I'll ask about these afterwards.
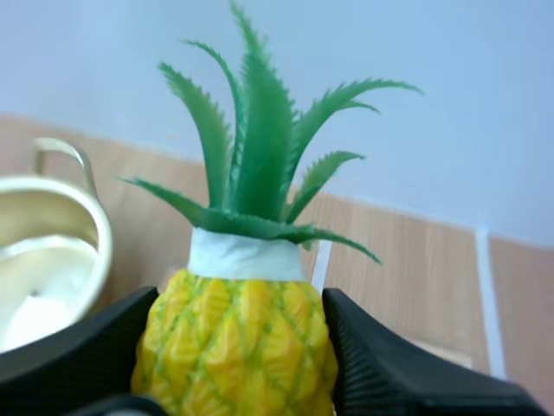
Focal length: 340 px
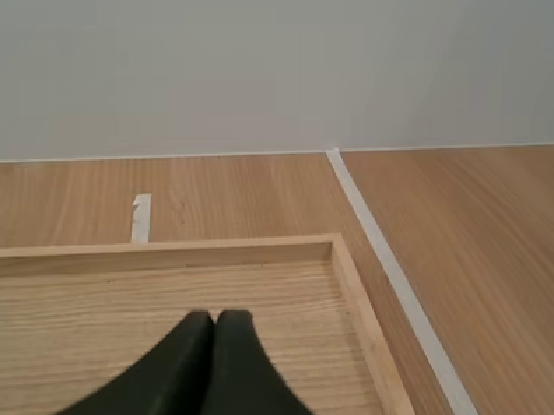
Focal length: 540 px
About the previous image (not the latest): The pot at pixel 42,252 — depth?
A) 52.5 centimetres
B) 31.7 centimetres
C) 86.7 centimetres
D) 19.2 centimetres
B

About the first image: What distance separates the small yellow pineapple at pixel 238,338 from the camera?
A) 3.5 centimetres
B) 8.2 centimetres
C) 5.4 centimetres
B

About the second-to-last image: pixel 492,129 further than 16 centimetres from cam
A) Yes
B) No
A

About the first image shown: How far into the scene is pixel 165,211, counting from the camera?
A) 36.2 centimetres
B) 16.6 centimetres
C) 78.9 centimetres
A

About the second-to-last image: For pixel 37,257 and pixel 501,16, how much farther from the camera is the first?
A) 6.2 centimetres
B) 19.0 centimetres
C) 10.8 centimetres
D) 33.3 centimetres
C

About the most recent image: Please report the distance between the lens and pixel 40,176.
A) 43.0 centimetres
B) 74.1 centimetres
A

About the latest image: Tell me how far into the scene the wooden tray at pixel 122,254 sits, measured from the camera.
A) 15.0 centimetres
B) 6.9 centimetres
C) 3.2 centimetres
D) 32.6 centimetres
D

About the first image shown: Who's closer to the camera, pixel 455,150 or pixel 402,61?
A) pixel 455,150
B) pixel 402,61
B

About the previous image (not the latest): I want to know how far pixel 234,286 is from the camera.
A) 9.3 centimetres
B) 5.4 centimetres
A

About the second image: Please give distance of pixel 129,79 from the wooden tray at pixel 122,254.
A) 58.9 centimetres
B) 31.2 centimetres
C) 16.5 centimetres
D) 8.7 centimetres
C

